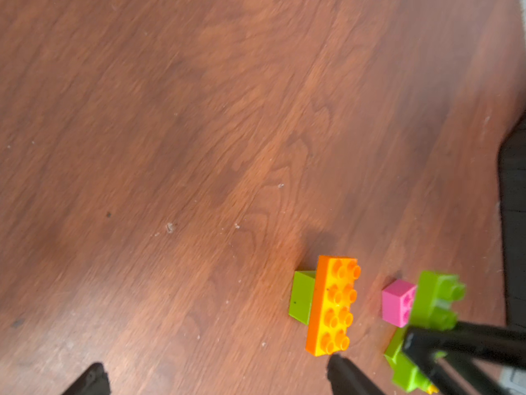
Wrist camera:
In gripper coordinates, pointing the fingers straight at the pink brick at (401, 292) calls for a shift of 17.6 cm right and 10.2 cm down.
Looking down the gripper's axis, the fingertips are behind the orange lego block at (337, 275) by 8.4 cm.
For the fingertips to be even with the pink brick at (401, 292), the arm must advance 14.8 cm.
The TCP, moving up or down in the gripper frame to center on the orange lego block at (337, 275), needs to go 3.0 cm down.
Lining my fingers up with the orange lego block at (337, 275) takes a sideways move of 7.6 cm right.
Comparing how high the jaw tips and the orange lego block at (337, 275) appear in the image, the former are lower.
